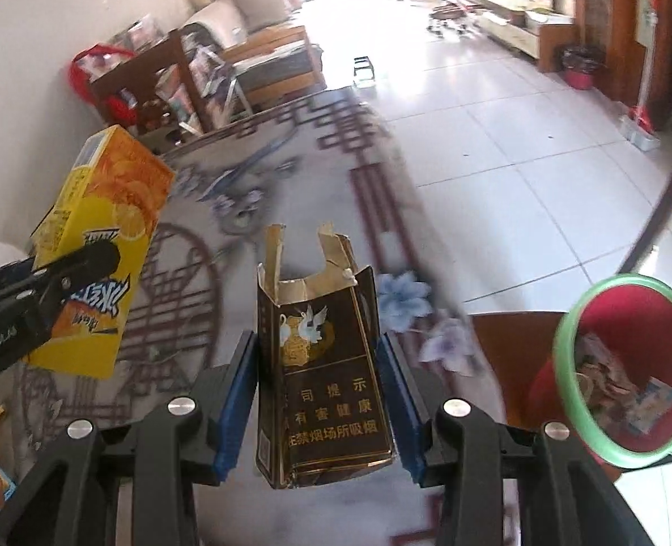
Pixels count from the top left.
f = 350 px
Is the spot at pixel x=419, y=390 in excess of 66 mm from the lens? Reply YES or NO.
YES

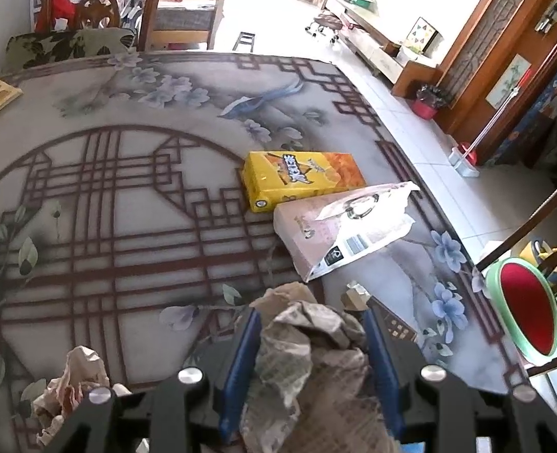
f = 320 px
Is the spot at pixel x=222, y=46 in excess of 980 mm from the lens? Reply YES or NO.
YES

